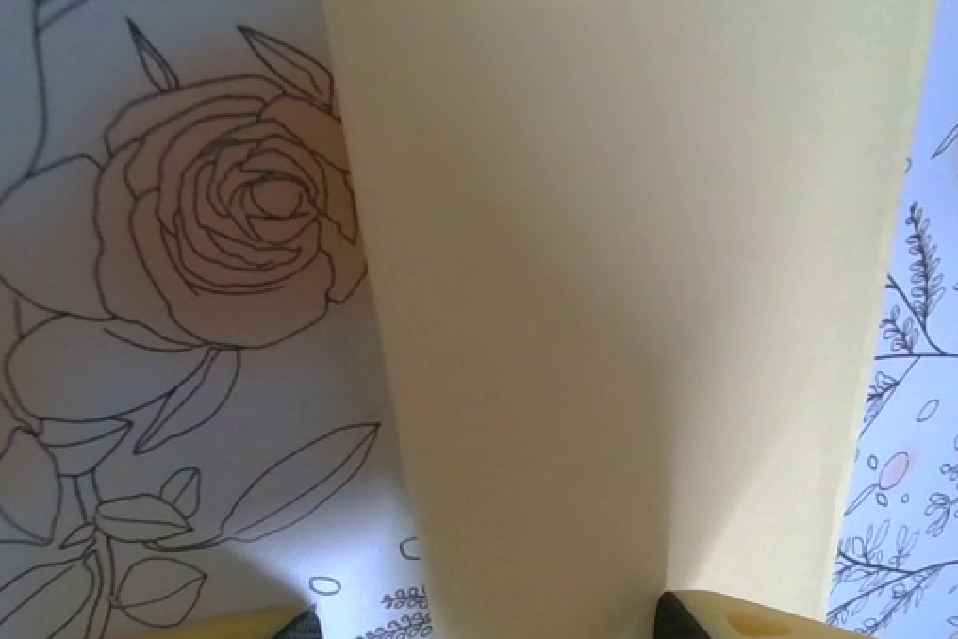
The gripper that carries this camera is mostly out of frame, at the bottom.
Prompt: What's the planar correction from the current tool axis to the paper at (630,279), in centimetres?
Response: The sideways and vertical offset from the gripper's axis to the paper at (630,279) is 1.9 centimetres to the right and 4.0 centimetres up.

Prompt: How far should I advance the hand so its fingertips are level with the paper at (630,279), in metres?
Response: Something like 0.017 metres.

